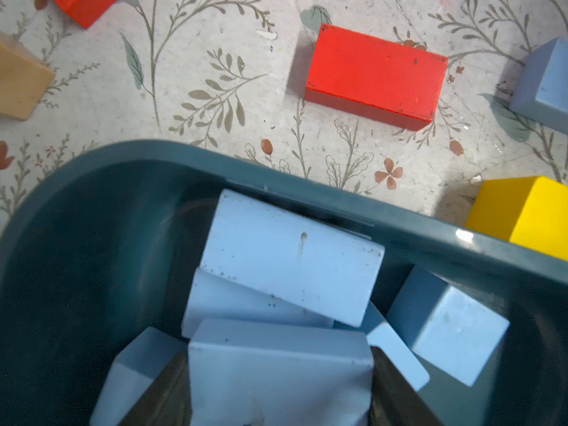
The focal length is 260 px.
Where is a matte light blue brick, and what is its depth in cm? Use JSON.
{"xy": [449, 329], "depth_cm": 10.4}
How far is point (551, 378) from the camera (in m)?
0.128
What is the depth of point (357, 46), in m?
0.118
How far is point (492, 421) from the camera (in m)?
0.131
